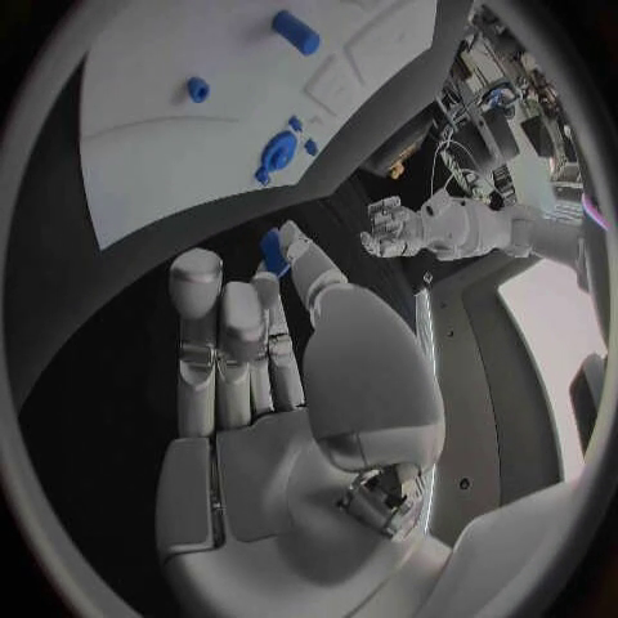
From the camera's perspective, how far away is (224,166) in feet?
0.576

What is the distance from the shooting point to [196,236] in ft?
0.851

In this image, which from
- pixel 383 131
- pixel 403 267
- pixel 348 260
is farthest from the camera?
pixel 403 267

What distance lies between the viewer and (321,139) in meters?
0.273

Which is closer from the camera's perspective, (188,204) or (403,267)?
(188,204)

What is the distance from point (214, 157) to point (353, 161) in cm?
55.2

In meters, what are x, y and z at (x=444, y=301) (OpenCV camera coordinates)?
(2.139, -0.083, 2.132)

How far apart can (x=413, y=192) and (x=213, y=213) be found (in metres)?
3.123

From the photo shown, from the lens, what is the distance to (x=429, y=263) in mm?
2541

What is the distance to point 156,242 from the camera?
18.4 centimetres

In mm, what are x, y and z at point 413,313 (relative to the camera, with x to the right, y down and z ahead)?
(1680, 58, 2351)

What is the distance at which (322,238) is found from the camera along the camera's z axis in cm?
110.3

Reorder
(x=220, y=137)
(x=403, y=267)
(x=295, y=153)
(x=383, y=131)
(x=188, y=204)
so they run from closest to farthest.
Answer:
(x=220, y=137)
(x=188, y=204)
(x=295, y=153)
(x=383, y=131)
(x=403, y=267)

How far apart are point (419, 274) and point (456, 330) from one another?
1.312m

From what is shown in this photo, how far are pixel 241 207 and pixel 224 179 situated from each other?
0.112 metres

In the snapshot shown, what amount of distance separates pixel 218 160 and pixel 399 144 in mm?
1524

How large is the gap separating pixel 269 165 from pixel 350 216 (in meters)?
1.567

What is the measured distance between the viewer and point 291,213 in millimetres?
939

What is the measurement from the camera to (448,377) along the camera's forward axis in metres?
1.374

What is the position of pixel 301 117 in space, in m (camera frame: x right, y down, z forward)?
(-0.003, -0.214, 0.187)

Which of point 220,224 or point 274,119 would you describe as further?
point 220,224

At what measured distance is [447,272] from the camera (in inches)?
93.75
